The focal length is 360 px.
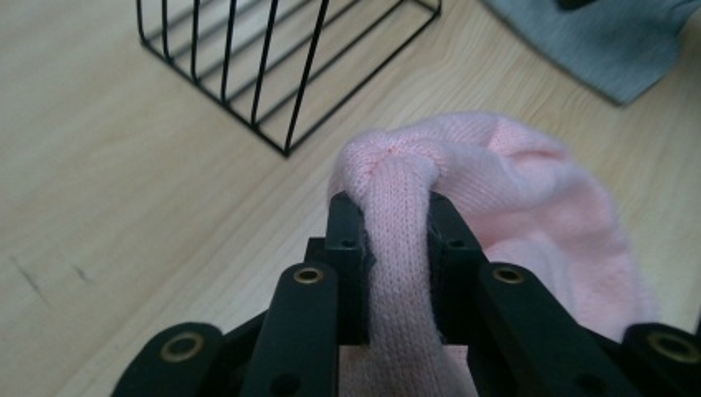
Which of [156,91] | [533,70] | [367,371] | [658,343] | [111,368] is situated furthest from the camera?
[533,70]

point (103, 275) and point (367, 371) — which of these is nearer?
point (367, 371)

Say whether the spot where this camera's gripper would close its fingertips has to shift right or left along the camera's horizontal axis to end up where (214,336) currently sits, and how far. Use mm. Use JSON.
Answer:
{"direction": "left", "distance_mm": 33}

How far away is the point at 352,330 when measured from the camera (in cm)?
8.1

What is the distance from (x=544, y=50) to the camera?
11.41 inches

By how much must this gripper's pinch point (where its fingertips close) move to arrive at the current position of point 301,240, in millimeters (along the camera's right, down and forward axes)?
(-40, 18, 106)

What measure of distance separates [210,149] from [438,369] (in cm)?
21.2

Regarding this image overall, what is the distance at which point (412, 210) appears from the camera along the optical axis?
92 millimetres

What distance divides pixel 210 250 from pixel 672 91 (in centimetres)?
36.2

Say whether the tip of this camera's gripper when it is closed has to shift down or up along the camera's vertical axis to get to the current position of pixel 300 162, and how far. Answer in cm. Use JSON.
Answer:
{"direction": "up", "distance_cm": 3.1}

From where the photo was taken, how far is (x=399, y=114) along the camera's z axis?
26.2 centimetres

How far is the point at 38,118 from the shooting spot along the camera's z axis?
0.247m

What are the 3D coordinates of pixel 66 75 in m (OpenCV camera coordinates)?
(-0.211, -0.092, 0.264)

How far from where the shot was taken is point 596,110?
27.1cm

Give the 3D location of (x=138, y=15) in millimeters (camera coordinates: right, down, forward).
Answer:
(-162, -139, 270)

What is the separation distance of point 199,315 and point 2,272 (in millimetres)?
117

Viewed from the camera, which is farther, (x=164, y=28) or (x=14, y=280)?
(x=164, y=28)

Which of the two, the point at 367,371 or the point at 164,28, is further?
the point at 164,28

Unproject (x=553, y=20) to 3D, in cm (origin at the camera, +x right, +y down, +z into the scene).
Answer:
(17.3, -15.3, 30.6)

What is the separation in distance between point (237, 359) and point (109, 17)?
0.337 metres

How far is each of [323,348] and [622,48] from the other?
0.363m

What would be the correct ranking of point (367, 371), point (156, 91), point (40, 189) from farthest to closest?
point (156, 91)
point (40, 189)
point (367, 371)

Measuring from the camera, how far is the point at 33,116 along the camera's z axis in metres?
0.248

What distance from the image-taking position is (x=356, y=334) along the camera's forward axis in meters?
0.081

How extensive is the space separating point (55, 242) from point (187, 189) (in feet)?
0.262

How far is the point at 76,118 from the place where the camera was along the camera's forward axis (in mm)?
249

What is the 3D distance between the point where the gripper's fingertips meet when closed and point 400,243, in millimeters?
27
